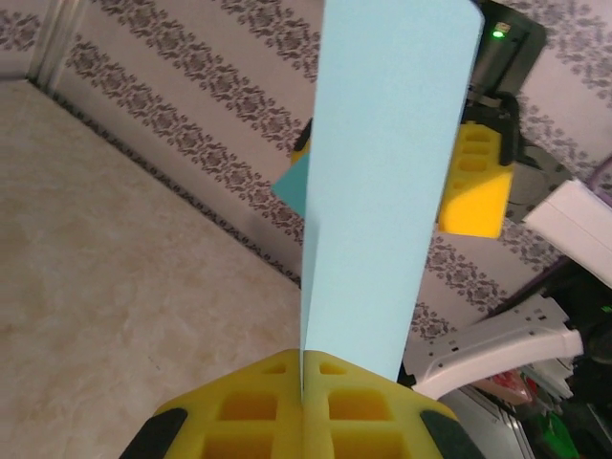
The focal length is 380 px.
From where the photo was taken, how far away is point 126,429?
0.370 m

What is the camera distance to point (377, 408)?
0.072 metres

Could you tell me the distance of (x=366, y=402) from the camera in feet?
0.239

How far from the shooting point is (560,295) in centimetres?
42.8

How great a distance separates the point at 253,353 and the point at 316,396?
506mm

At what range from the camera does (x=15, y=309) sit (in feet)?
1.265

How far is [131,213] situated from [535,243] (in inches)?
28.79

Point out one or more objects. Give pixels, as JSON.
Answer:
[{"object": "sheet", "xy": [382, 191]}]

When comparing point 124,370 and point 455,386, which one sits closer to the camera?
point 124,370

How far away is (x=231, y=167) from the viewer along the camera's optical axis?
0.751 metres

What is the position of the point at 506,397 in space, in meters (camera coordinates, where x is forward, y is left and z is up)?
(0.945, -0.525, -0.418)

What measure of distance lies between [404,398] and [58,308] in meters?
0.453

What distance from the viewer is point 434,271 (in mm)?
775

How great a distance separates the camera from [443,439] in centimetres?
5.7

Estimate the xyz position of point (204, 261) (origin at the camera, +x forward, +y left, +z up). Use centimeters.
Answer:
(62.6, 15.9, -4.8)

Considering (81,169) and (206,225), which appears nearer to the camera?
(81,169)

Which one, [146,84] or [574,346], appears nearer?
[574,346]

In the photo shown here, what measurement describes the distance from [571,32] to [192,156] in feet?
2.208
